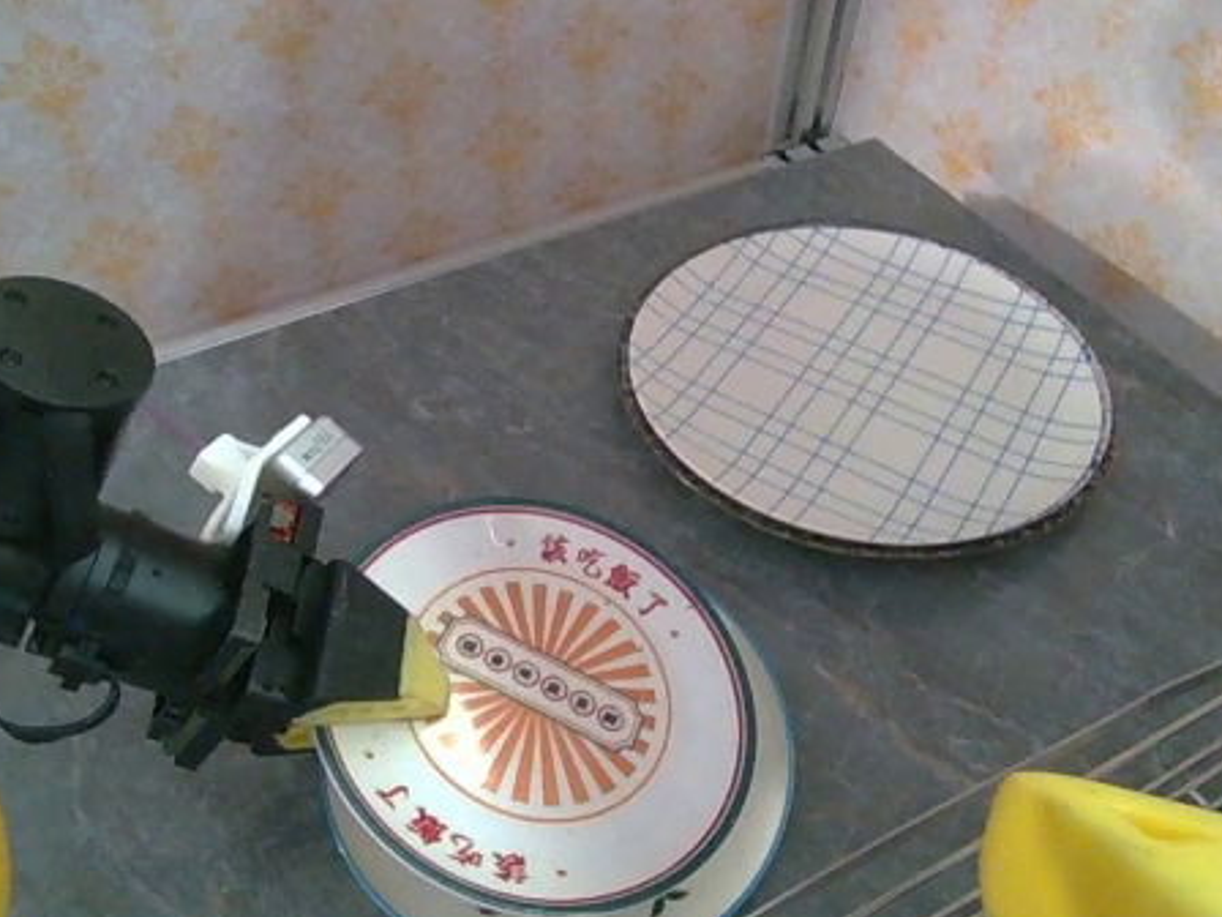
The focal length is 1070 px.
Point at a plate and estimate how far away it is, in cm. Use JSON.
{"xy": [866, 391], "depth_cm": 59.2}
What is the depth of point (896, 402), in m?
0.586
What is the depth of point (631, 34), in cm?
75.6
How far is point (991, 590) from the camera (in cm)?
52.9
